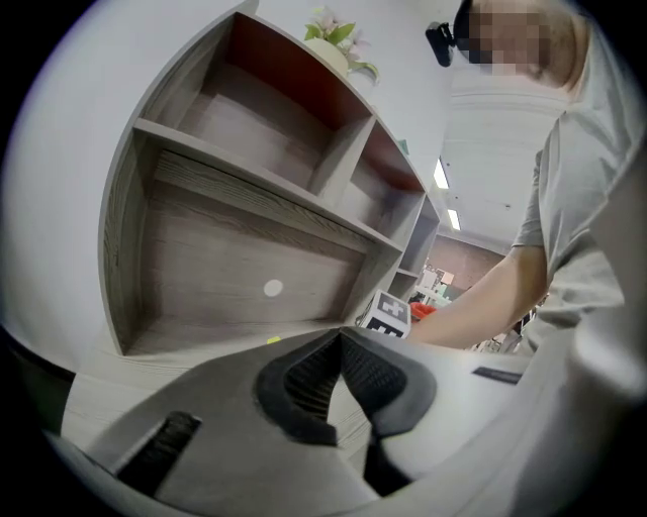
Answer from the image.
1. Range to the spot at column 233, row 259?
About 28.7 cm.
2. How far off is the spot at column 440, row 167 from whoever took this picture?
About 156.6 cm.
3. How far does the spot at column 452, row 174 lie from the point of view of this shot?
About 203.2 cm.
4. Depth check: which is nearer the camera, the spot at column 242, row 312 or the spot at column 435, row 177?
The spot at column 242, row 312.
